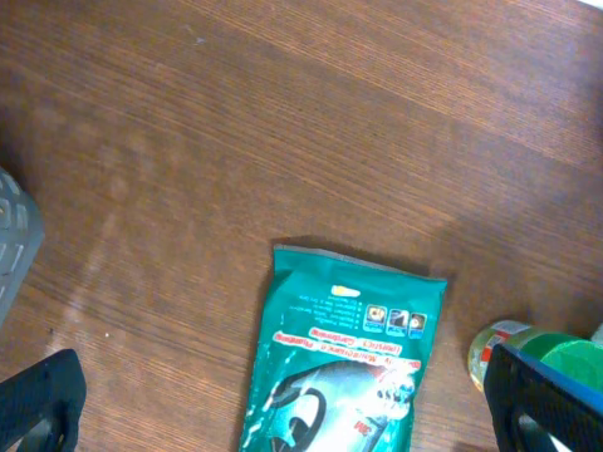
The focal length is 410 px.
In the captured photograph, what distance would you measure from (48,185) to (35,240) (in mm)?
49

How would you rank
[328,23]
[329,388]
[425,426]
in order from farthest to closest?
[328,23] → [425,426] → [329,388]

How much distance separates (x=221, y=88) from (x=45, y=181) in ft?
0.540

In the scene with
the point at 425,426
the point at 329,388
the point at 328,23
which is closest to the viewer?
the point at 329,388

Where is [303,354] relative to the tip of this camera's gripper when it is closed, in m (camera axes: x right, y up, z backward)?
(0.005, -0.066, -0.220)

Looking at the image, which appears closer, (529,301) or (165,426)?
(165,426)

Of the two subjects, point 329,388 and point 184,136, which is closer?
point 329,388

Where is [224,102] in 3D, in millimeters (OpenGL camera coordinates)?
(-66, 105, -345)

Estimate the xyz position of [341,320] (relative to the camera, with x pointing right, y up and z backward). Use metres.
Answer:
(0.030, -0.073, -0.313)

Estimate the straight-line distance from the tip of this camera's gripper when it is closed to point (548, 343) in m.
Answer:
0.242

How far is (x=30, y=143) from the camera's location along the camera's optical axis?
328 mm

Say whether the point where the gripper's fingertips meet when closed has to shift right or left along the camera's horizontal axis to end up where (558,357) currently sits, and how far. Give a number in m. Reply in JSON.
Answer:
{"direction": "right", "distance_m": 0.167}

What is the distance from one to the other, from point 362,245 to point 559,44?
0.854ft

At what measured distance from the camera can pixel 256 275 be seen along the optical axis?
33.4 cm

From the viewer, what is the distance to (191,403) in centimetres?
32.0

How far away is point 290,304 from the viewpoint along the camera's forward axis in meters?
0.318

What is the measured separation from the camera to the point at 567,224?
36.0 centimetres

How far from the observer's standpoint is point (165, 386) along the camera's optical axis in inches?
12.60

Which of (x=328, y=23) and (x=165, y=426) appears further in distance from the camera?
(x=328, y=23)

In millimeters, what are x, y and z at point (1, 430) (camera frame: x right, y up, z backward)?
(-51, -35, -67)

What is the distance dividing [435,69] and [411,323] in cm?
22.1

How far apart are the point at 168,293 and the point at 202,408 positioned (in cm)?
9.6

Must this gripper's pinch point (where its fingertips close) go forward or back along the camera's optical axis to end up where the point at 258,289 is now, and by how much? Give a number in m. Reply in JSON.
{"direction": "forward", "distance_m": 0.238}

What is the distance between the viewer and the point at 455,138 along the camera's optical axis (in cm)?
35.9

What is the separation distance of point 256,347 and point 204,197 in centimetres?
13.0

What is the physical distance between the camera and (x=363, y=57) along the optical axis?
0.359m

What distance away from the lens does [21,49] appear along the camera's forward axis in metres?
0.335
